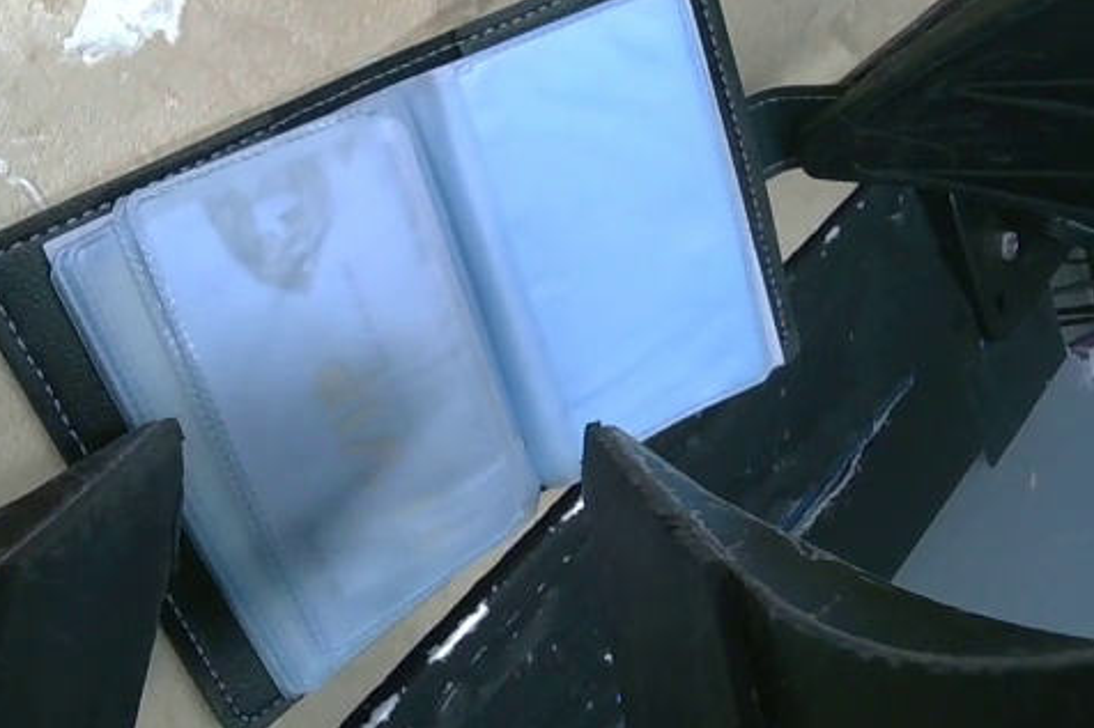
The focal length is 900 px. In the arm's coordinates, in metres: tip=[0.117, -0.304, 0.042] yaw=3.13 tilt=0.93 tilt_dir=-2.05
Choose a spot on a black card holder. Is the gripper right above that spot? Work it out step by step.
Black card holder: pixel (3, 267)
Going straight down, the gripper lands at: (327, 425)
Gap right in the picture ≈ -0.053 m
Gap up in the picture ≈ 0.029 m
Picture right, in the arm's axes = (cos(yaw), sin(yaw)) = (cos(3.13), sin(3.13)) = (-1.000, 0.012)
Picture up, in the arm's axes = (-sin(yaw), cos(yaw)) = (-0.012, -1.000)
Move = gap right · picture right + gap up · picture up = -0.053 · (-1.000, 0.012) + 0.029 · (-0.012, -1.000) = (0.053, -0.030) m
Target = tip + move = (0.117, -0.304) + (0.053, -0.030) = (0.170, -0.334) m
Length of the move = √(0.053² + (-0.030)²) = 0.061 m
Lined up (within 0.02 m)? 0.061 ≥ 0.02, so no
